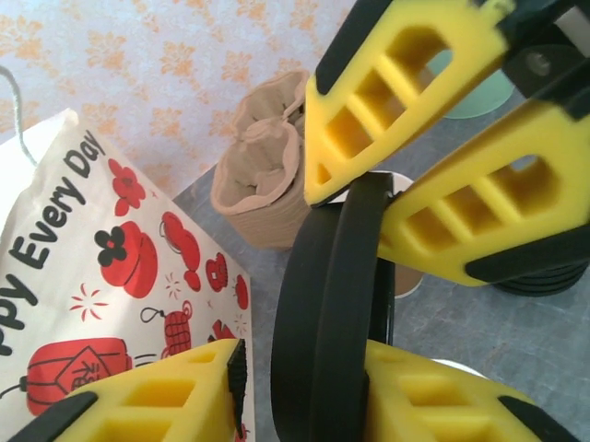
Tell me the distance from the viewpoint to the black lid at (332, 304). ~6.5 centimetres
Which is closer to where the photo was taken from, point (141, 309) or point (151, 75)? Point (141, 309)
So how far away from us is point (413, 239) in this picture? ~8.5 centimetres
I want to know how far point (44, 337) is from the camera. ~19.3 centimetres
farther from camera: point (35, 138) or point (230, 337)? Point (230, 337)
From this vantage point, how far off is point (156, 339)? ~25.5 centimetres
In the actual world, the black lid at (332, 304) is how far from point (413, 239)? ~3.1 centimetres
